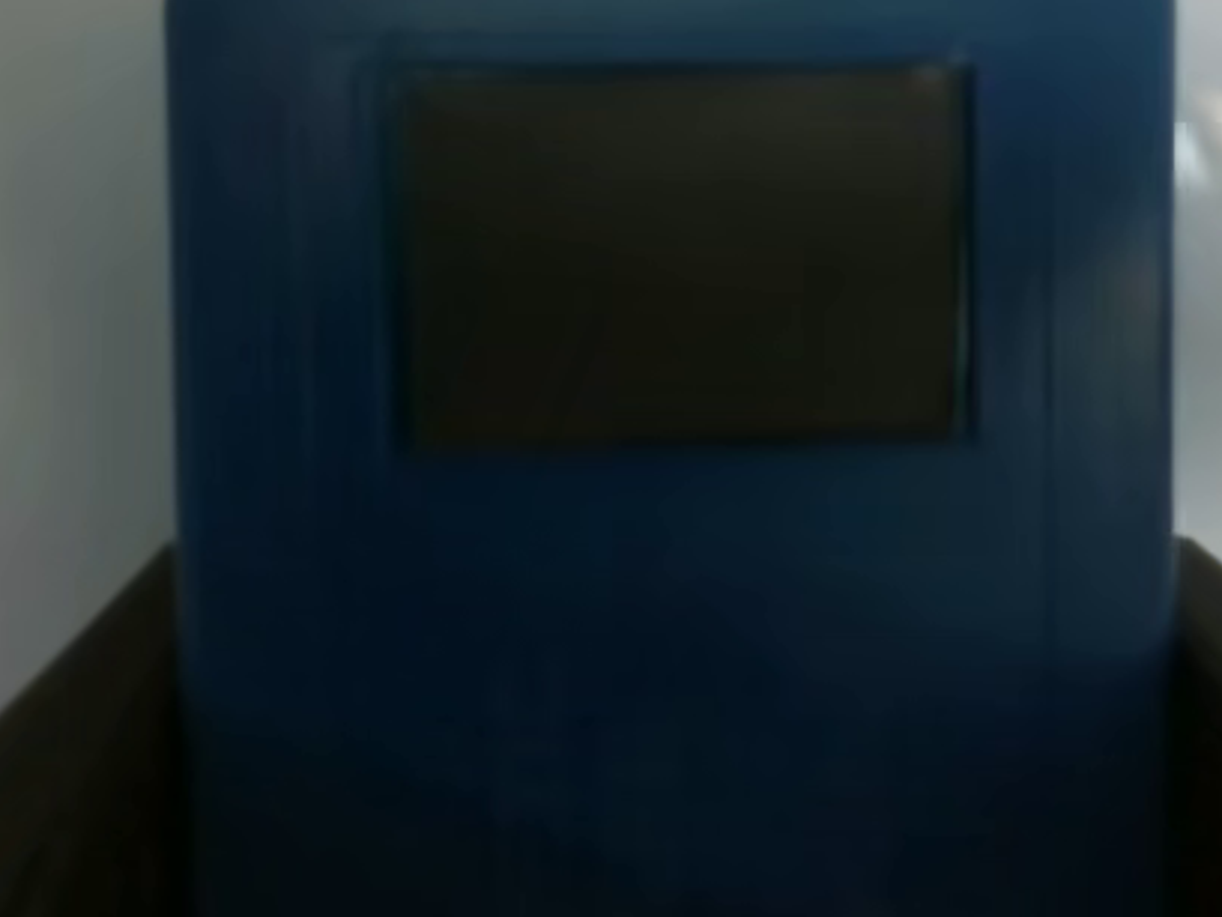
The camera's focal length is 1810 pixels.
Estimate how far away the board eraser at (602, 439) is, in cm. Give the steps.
Physical size ≈ 5.3 cm
Opposite edges: (180, 439), (1169, 439)
Apparent size = 1169 − 180 = 989 px
Depth = focal length × physical size ÷ apparent size = 1810 × 5.3 ÷ 989 = 9.7 cm
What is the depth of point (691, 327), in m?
0.09
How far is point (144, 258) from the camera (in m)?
0.15
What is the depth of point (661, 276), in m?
0.09
